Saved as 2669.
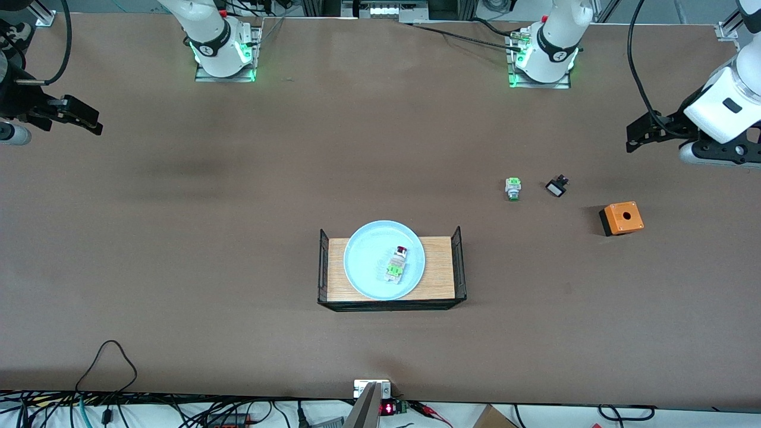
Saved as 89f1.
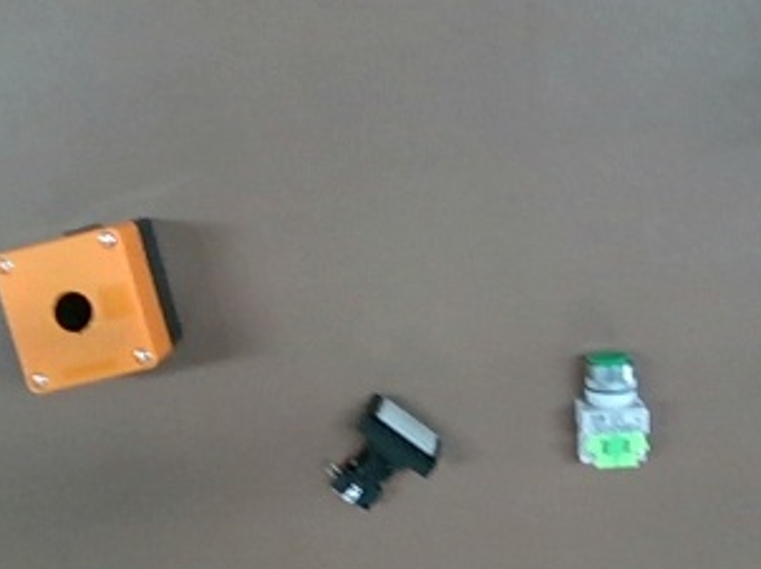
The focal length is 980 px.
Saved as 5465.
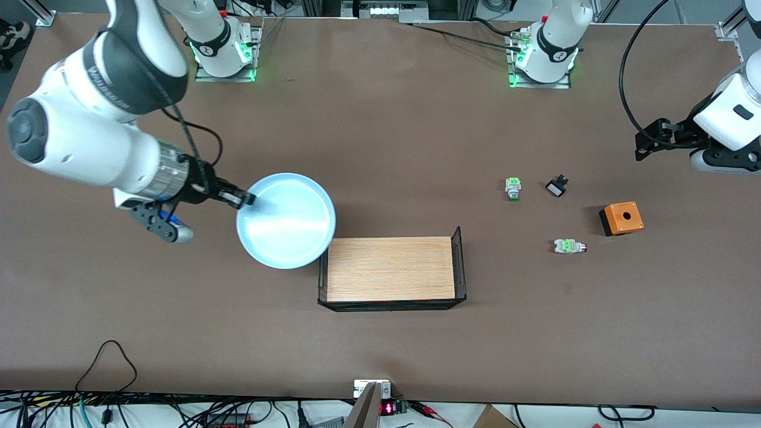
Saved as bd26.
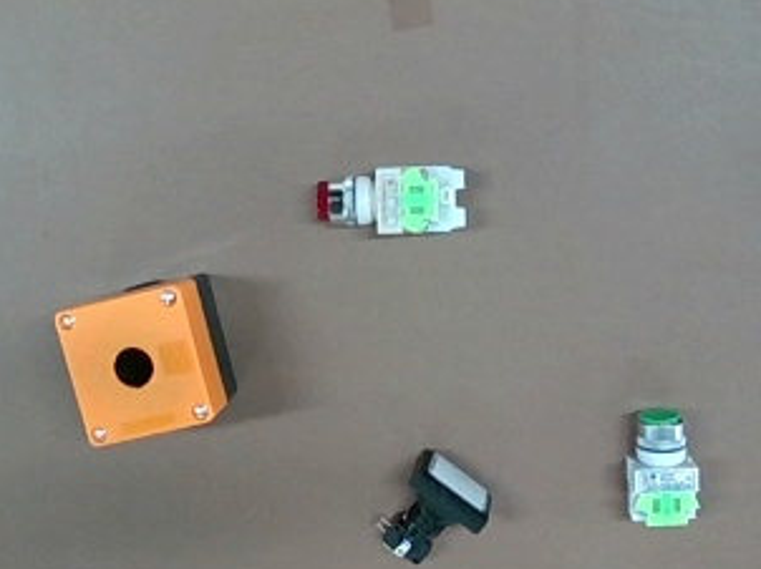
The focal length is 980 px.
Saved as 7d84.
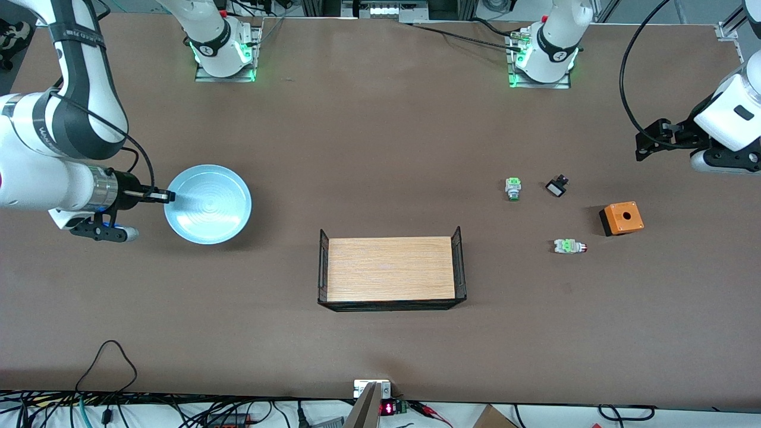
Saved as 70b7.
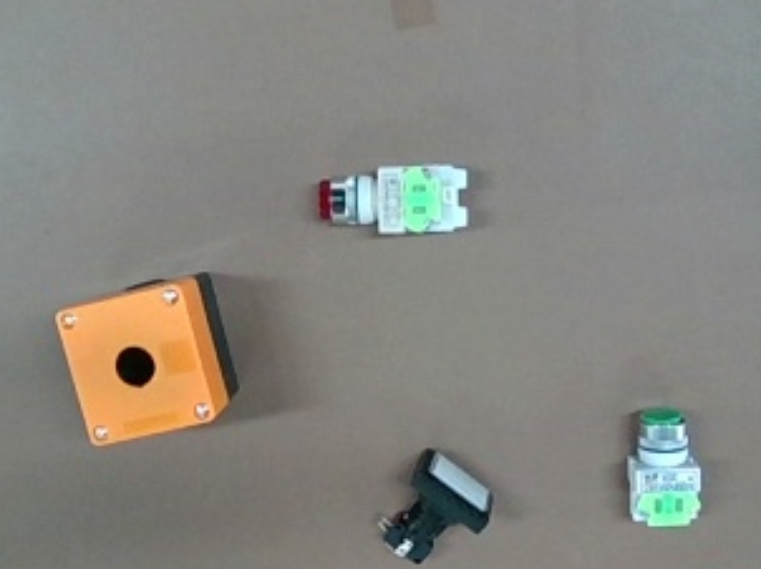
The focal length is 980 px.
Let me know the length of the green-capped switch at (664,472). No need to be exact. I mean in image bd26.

7 centimetres

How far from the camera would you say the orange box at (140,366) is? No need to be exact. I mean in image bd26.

53 centimetres

